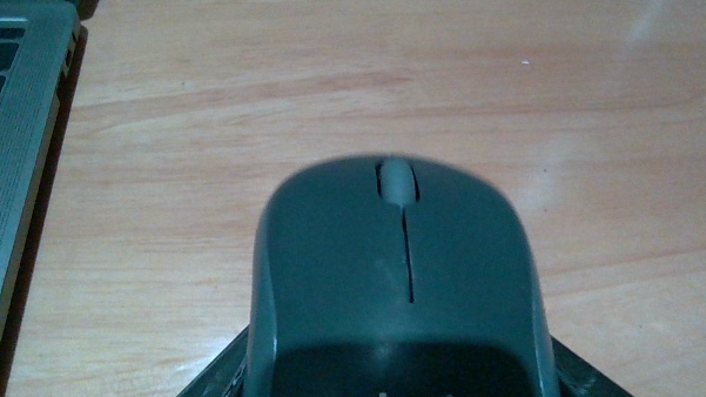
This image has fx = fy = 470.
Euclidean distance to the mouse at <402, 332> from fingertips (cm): 2.6
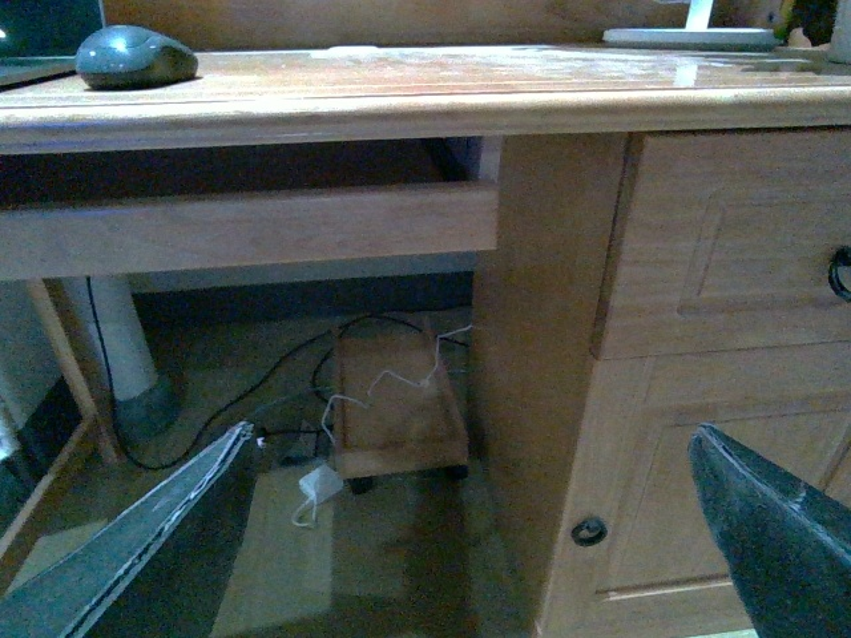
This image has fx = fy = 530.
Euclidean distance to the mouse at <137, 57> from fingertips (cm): 40.9
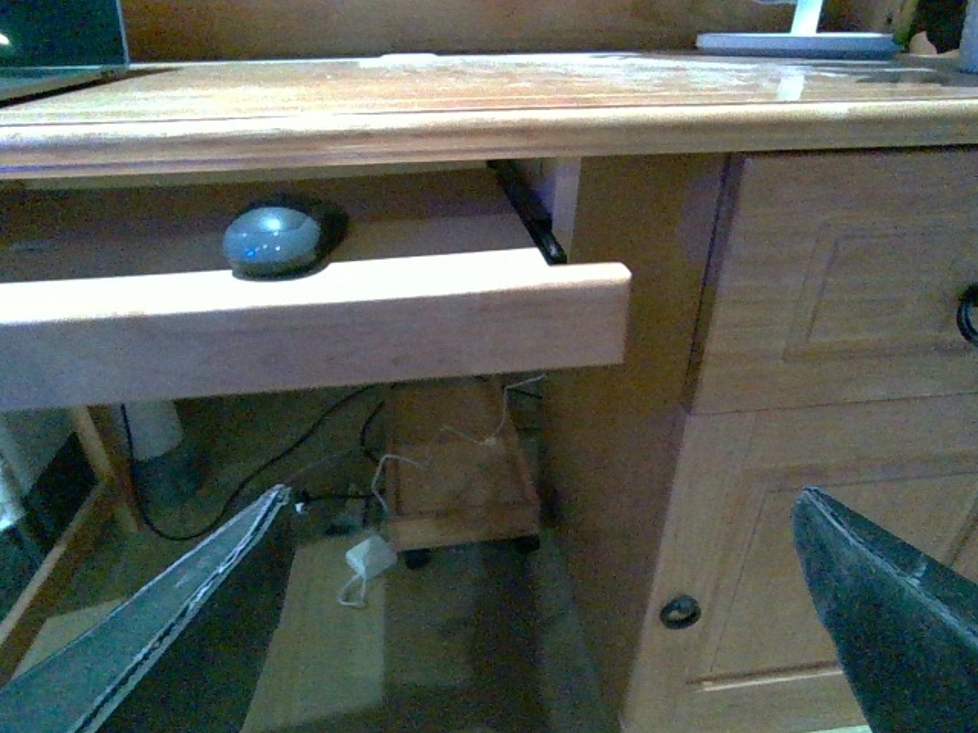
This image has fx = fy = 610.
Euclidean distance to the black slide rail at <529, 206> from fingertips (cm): 30.3
